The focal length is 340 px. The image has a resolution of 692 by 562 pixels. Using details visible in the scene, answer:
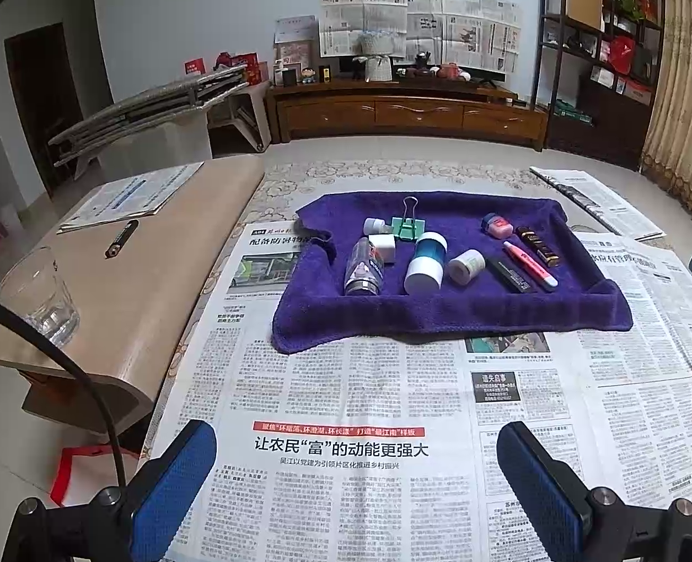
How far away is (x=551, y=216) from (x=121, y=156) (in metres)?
1.695

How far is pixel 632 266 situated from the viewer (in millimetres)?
366

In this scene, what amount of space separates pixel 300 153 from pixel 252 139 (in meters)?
0.364

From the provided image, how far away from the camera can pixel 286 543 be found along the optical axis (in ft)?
0.570

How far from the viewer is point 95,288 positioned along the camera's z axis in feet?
1.075

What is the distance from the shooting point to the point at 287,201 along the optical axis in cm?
52.9

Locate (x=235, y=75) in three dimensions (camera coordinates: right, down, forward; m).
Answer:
(-0.571, -1.085, 1.462)

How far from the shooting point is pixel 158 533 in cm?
5.8

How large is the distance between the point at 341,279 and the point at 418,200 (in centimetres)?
17.1

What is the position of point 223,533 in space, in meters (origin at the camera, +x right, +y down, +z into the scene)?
(-0.090, 0.173, 0.178)

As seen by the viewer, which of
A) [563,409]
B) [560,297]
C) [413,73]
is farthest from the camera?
[413,73]

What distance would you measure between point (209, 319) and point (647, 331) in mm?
512

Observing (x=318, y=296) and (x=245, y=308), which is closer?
(x=318, y=296)

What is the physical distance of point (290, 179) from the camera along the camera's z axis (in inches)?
23.46

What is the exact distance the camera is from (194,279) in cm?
36.5

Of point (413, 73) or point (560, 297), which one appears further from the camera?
point (413, 73)

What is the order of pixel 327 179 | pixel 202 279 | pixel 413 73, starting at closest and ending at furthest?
pixel 202 279
pixel 327 179
pixel 413 73

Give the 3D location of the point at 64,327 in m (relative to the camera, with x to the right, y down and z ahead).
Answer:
(-0.295, 0.035, 0.262)

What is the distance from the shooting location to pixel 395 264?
381 millimetres

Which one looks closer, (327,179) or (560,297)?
(560,297)

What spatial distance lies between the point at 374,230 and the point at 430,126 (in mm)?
1913

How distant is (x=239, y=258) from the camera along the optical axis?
0.421m

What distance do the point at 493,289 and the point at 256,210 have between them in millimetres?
366
